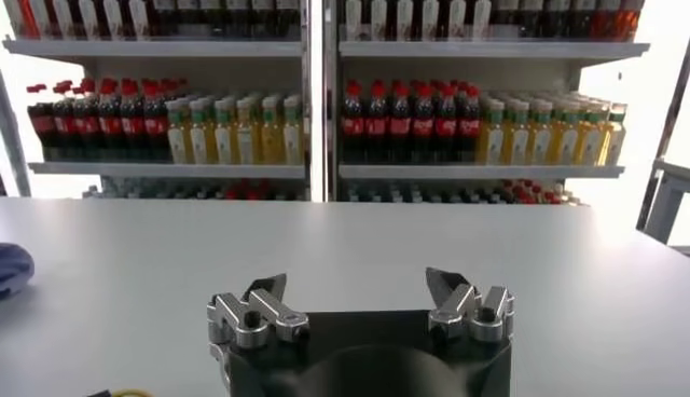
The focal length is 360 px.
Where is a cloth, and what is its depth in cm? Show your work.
Position in the image: (15, 258)
Endpoints: (17, 245), (17, 291)
Span in the image = 291 - 245 = 46 px
Physical span ≈ 4.5 cm
Depth = focal length × physical span / span in the image = 360 × 4.5 / 46 = 35.2 cm
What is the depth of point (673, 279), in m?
0.39
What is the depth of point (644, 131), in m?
1.09
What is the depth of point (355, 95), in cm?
106.7
